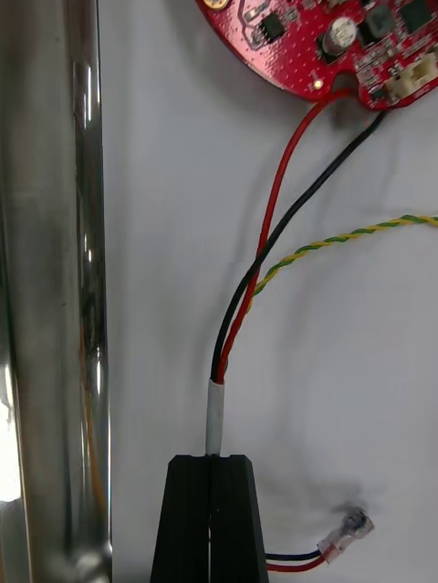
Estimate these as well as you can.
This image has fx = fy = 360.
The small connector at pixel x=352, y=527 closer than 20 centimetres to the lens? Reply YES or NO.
YES
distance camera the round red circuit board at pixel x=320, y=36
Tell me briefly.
Around 8 centimetres.
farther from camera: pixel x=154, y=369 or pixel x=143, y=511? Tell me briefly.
Pixel x=143, y=511, it's more distant.
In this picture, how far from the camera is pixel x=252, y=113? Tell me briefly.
Pixel x=252, y=113 sits about 10 centimetres away.
